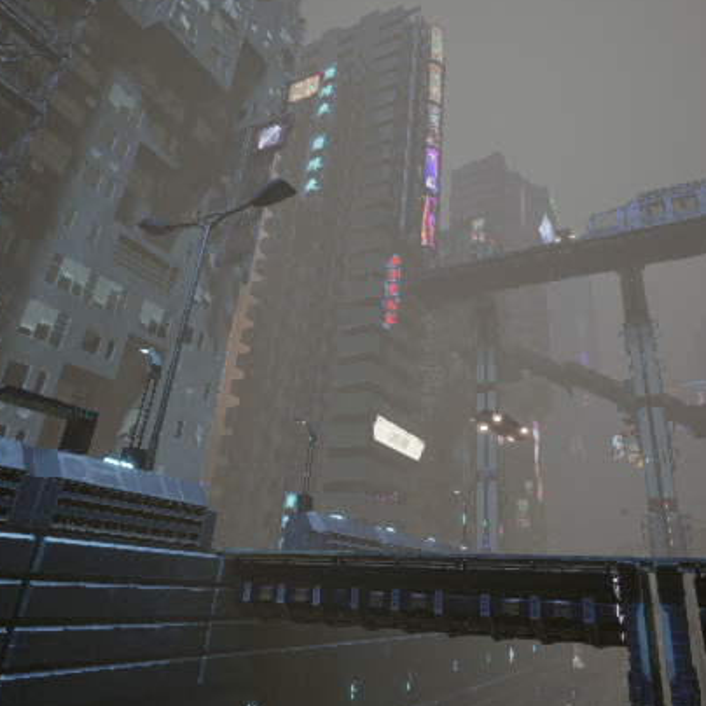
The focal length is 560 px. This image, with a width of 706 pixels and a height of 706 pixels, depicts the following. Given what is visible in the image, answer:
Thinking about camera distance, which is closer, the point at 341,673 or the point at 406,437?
the point at 341,673

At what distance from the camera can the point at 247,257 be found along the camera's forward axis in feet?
134

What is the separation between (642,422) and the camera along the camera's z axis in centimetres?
4782

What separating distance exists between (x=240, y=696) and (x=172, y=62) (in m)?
36.6

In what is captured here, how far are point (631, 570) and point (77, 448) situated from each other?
54.5 ft

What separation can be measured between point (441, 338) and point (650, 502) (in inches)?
1454

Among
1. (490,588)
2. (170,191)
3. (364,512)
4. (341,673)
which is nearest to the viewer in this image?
(490,588)

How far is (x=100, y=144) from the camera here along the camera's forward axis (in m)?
34.2

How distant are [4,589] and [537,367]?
6234cm

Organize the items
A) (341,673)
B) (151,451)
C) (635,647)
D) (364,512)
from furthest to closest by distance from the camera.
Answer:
(364,512)
(341,673)
(151,451)
(635,647)

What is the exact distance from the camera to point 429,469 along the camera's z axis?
70471 millimetres

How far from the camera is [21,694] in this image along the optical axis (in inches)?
545

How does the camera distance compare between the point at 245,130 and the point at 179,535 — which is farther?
the point at 245,130

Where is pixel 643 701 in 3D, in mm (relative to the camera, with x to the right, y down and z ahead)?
(6610, 7849, 12343)

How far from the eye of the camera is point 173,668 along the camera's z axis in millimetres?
17208

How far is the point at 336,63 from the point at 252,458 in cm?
5045

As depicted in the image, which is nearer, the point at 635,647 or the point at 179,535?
the point at 635,647

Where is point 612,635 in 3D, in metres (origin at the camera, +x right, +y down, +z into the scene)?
(6.38, 6.86, 13.35)

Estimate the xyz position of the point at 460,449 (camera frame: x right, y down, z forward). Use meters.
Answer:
(13.67, 11.91, 69.16)

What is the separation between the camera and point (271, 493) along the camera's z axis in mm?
53740

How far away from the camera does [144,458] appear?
67.2 ft

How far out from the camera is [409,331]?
63.9 metres

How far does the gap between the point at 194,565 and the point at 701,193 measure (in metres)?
50.3
